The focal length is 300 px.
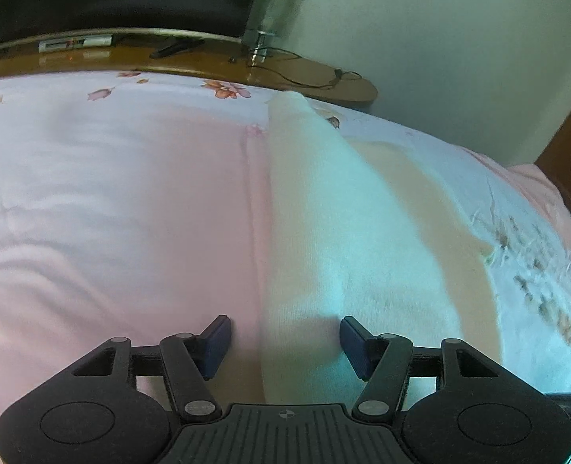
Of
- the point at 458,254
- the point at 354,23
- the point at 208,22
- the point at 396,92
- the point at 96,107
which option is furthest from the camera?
the point at 396,92

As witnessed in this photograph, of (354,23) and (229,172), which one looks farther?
(354,23)

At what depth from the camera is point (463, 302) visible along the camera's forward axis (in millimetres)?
171

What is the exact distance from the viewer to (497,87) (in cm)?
102.3

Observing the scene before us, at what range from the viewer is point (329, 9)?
83.3 centimetres

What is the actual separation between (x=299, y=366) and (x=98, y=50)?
0.97m

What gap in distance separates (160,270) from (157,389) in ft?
0.23

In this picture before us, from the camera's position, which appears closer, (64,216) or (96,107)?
(64,216)

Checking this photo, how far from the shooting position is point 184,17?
622 millimetres

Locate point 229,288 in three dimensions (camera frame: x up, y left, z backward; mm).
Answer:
(-34, 34, -176)

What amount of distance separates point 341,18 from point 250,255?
1.06 meters

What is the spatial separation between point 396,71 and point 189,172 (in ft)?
3.70

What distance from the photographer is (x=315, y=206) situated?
16.4cm

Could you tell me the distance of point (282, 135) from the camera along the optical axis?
0.20 m

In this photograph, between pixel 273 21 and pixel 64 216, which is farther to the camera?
pixel 273 21

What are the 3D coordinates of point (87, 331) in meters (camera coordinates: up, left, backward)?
(-0.051, 0.105, -0.124)

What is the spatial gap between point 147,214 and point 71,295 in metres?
0.08

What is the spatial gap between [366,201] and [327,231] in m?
0.04

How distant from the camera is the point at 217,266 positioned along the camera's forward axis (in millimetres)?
183

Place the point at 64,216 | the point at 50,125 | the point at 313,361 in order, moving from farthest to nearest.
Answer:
1. the point at 50,125
2. the point at 64,216
3. the point at 313,361

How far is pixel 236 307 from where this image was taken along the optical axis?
0.17m

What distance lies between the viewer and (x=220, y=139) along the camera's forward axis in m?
0.28

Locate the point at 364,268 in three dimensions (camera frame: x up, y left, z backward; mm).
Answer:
(-20, -43, -158)
